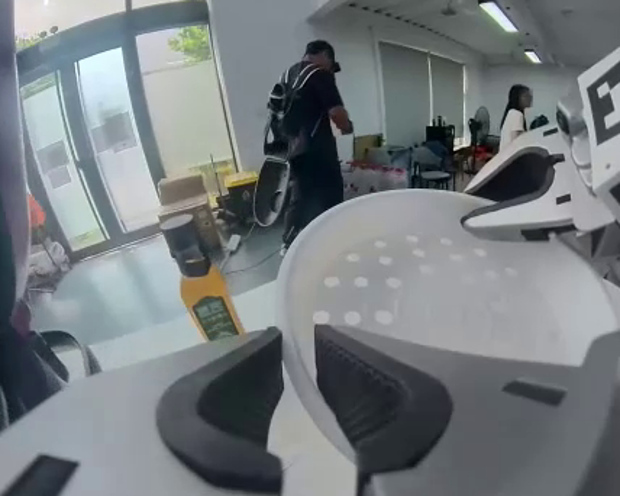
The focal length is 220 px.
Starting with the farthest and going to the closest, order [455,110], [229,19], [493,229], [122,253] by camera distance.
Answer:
[455,110] > [122,253] > [229,19] > [493,229]

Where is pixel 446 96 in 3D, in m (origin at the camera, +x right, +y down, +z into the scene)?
(2.977, -3.083, 3.574)

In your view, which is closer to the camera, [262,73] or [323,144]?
[323,144]

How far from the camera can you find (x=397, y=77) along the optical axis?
282.6 centimetres

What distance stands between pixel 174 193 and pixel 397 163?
281.8cm

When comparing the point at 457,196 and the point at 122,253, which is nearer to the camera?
the point at 457,196

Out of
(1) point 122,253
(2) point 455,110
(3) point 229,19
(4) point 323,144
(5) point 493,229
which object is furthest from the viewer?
(2) point 455,110

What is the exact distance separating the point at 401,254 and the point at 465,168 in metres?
5.13

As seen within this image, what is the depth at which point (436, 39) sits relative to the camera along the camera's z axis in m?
2.78

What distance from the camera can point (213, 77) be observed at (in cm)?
194.3

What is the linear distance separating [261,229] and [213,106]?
1.60 m

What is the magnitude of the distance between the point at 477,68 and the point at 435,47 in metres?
2.04

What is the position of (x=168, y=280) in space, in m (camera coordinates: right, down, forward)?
(-1.215, 0.314, 1.698)

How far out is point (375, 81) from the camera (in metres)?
2.65

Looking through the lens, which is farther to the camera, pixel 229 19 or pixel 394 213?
pixel 229 19

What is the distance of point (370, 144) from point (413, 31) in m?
2.33

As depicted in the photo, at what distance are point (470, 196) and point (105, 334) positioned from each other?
2087 mm

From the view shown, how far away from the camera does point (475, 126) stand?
12.250 ft

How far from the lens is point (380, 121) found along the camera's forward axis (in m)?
2.99

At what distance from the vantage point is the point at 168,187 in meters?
1.89

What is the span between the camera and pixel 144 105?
67.50 inches

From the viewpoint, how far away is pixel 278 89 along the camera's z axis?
1.04 metres

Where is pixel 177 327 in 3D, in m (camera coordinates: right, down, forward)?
(-0.228, 0.145, 0.341)
